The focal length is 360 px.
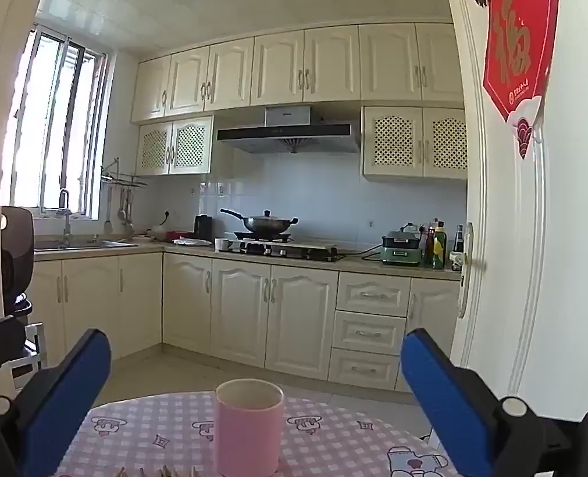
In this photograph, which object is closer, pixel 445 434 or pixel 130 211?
pixel 445 434

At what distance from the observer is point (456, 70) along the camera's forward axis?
1.837 metres

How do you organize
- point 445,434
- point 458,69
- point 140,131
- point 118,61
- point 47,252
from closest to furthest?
point 445,434 < point 47,252 < point 458,69 < point 118,61 < point 140,131

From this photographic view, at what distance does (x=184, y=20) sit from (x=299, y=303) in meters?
2.015

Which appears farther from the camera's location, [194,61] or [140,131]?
[140,131]

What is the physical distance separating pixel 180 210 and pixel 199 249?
0.761 m

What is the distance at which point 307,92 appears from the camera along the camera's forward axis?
2141 mm

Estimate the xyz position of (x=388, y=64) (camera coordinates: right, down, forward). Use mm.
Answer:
(604, -1051, 1966)

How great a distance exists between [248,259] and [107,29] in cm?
196.7

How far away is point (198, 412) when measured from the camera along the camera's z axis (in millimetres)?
497

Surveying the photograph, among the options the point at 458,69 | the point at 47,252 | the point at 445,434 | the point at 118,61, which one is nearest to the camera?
the point at 445,434

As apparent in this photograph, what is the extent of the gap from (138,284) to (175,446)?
1895mm

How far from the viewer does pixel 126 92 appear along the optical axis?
253.1 centimetres

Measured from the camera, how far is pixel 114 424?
0.417 m

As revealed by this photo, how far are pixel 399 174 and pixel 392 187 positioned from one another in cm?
28.9

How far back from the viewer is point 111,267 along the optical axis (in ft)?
6.148

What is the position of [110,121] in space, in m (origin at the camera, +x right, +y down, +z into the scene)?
(-1.412, -0.920, 2.432)

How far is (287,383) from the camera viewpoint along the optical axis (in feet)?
6.733

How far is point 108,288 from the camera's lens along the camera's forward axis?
185.7cm

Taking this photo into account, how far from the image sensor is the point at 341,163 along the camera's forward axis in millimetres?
2483

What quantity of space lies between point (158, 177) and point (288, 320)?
1730mm

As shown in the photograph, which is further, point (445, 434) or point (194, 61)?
point (194, 61)

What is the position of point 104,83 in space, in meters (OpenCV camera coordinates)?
(-1.469, -1.226, 2.354)
